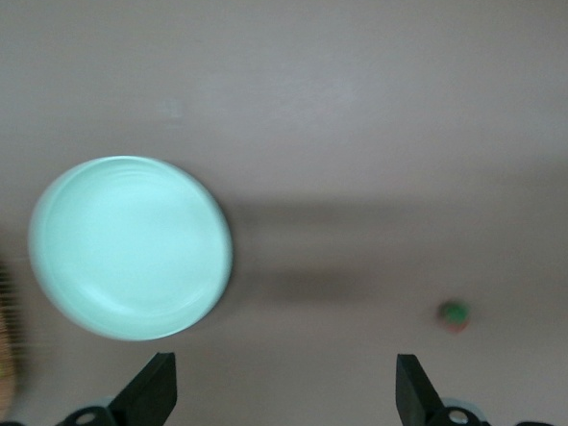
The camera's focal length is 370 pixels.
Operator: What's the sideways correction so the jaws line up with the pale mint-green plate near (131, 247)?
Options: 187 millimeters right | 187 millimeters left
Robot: 187 millimeters left
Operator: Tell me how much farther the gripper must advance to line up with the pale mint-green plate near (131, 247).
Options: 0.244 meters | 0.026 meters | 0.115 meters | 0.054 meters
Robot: 0.244 meters
